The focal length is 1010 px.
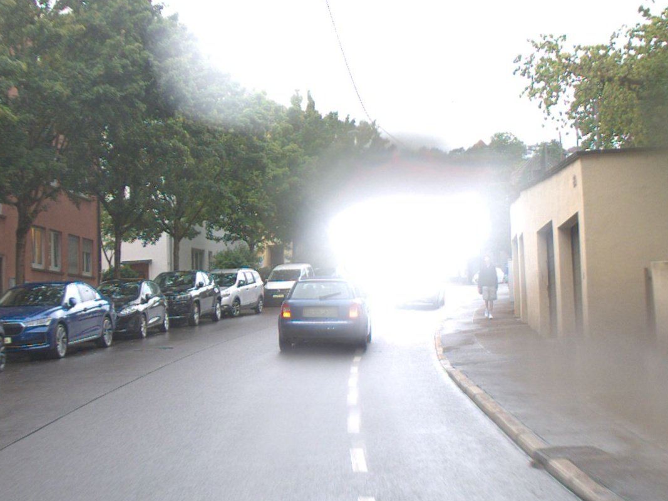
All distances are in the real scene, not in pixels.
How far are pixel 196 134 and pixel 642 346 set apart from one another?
18.2m

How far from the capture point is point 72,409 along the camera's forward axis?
11295 millimetres

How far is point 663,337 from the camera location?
1496 centimetres

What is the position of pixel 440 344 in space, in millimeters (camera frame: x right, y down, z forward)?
(2242, 1890, 21425)

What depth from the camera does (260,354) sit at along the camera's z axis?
61.6 ft

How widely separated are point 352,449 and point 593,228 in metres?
8.94

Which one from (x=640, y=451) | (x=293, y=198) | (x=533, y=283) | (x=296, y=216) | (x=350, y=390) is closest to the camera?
(x=640, y=451)

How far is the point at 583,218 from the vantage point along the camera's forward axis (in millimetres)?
16989

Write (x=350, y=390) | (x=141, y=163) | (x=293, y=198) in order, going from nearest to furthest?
(x=350, y=390) < (x=141, y=163) < (x=293, y=198)

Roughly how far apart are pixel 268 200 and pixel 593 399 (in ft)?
114

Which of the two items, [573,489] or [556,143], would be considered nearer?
[573,489]

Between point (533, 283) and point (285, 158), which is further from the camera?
point (285, 158)

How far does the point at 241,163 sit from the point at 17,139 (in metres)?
15.7

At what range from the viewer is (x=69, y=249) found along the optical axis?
37.1m

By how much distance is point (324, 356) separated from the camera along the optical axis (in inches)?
735

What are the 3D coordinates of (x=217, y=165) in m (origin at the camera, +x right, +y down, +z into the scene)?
(-4.56, -3.18, 39.40)

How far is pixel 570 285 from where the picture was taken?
19.5m

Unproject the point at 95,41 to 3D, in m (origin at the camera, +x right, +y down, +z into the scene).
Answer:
(-5.70, -4.75, 24.03)

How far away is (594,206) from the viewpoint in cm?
1678

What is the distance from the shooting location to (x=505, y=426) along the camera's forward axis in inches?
403

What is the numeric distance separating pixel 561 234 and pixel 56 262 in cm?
2187

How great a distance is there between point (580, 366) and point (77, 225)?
88.0 feet

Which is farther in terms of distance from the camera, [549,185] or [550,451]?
[549,185]
